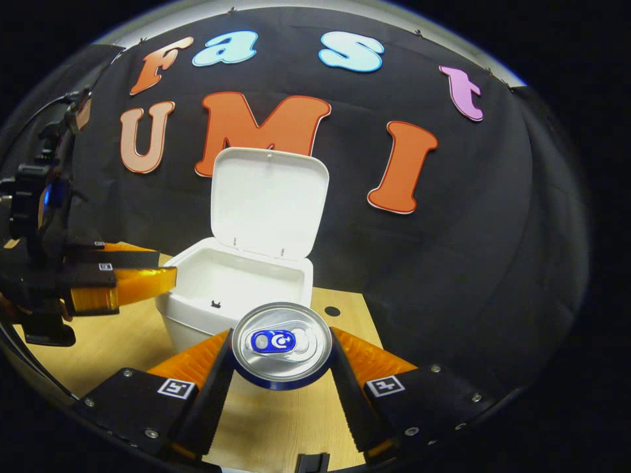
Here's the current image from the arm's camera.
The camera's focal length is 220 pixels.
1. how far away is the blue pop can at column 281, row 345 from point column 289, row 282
About 256 millimetres.
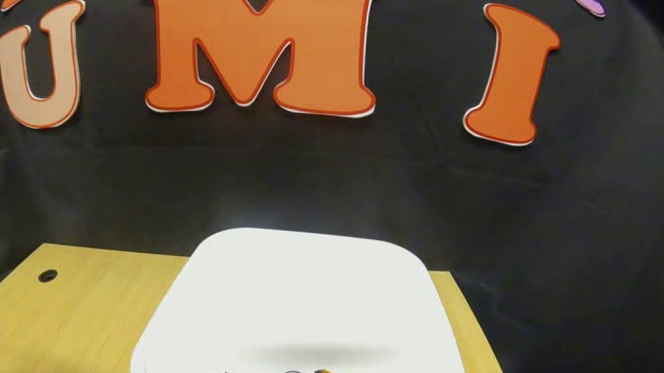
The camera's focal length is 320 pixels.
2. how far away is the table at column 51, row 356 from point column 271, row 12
About 721 millimetres.
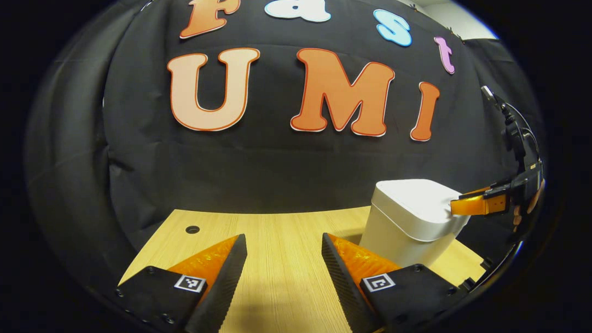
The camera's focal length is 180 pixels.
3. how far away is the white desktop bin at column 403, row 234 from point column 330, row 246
About 230 millimetres.
